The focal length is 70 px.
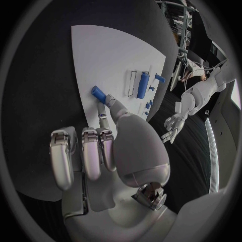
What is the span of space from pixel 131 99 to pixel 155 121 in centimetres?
105.8

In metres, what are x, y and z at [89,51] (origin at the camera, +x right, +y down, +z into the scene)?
(-0.044, -0.083, 0.075)

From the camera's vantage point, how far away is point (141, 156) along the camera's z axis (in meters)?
0.05

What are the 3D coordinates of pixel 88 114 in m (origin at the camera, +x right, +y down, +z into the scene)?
(-0.064, -0.012, 0.133)

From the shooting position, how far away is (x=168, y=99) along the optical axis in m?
1.62

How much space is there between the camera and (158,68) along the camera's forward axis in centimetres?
23.8

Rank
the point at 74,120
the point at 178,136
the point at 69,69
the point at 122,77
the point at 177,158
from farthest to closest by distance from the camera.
the point at 178,136
the point at 177,158
the point at 122,77
the point at 74,120
the point at 69,69

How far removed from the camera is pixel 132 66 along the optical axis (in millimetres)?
145

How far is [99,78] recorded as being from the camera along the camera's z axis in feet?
0.36

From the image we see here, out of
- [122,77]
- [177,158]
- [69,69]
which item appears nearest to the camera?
[69,69]

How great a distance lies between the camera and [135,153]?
0.05 m

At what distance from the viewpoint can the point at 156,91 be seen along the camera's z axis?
0.38 metres

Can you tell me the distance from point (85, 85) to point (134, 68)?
0.13 meters

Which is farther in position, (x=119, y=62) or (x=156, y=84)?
(x=156, y=84)

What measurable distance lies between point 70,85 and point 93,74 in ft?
0.14

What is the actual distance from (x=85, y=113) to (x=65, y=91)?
52 millimetres

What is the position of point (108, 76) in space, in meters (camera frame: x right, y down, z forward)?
(-0.021, -0.069, 0.122)

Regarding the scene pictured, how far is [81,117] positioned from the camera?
0.13m

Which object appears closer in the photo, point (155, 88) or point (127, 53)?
point (127, 53)

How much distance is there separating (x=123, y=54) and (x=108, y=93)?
75mm

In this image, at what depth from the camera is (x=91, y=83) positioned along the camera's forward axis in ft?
0.34

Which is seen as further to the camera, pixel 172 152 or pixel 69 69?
pixel 172 152

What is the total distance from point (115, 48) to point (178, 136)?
1.41m
